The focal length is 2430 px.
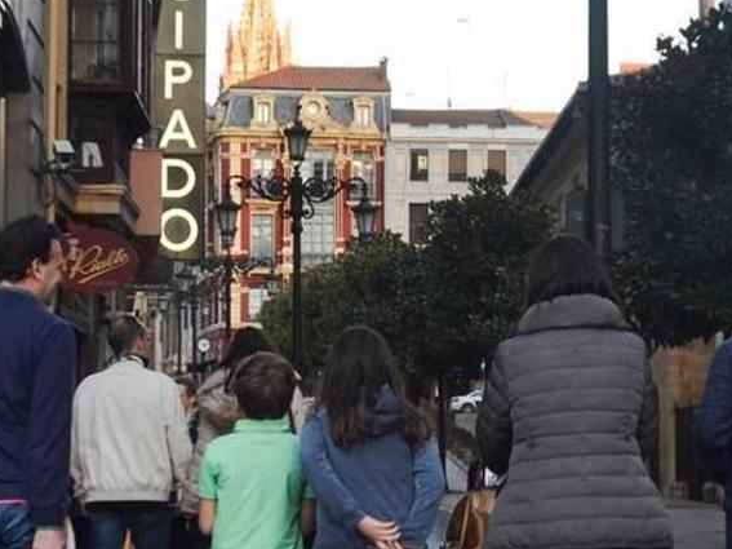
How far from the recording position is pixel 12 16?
61.0ft

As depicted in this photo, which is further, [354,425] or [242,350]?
[242,350]

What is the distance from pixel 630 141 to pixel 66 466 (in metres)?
23.5

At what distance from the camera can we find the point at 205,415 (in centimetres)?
1340

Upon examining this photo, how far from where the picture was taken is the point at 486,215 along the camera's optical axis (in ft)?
187

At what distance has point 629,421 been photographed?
771 centimetres

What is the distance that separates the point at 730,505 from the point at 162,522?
3.09 metres

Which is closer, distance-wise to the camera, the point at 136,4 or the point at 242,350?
the point at 242,350

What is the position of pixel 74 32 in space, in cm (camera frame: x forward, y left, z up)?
(3108, 375, 311)

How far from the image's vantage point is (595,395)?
768 centimetres

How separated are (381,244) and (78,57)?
3863 centimetres

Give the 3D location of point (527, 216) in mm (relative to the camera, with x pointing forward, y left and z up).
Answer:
(57151, -3764, 1358)

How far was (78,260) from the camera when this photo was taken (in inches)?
971

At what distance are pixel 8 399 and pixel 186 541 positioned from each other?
7358 millimetres

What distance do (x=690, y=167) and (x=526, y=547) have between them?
22.8 metres

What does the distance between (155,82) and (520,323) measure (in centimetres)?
4139

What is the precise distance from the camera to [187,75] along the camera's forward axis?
49417 millimetres

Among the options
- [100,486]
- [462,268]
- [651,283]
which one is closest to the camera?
[100,486]

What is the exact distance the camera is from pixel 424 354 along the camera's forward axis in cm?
5885

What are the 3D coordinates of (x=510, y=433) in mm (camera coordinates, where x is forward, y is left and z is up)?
(7869, -465, -512)

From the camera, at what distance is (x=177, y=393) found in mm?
11549

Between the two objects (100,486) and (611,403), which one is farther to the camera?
(100,486)

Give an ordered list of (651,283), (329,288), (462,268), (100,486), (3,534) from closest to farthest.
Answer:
(3,534), (100,486), (651,283), (462,268), (329,288)
